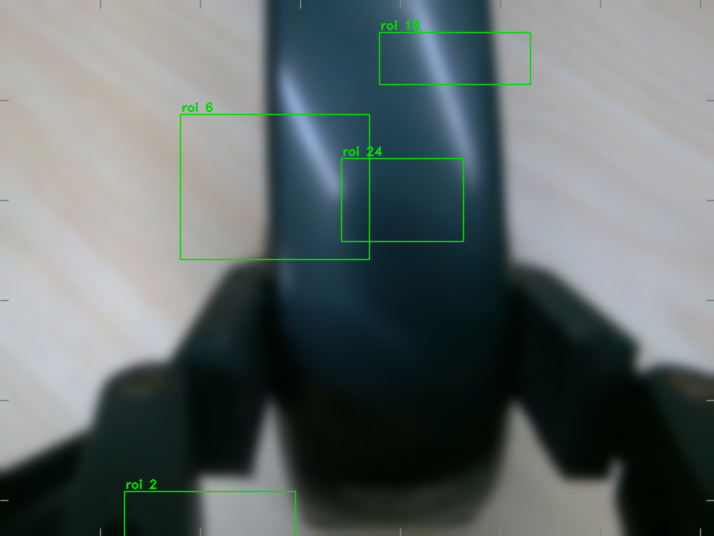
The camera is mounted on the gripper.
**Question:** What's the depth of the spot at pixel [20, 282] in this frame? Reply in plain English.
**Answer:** Its depth is about 14.5 centimetres.

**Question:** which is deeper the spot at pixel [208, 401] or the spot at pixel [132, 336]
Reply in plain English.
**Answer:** The farther one is the spot at pixel [132, 336].

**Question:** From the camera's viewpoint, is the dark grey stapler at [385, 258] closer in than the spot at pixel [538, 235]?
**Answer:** yes

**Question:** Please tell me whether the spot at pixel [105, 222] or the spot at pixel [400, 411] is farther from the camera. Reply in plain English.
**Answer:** Probably the spot at pixel [105, 222].

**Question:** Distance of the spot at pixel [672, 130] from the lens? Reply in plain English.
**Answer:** About 15.3 centimetres from the camera.

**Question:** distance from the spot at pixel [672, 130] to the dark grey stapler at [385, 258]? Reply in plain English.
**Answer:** 12.4 centimetres or so.

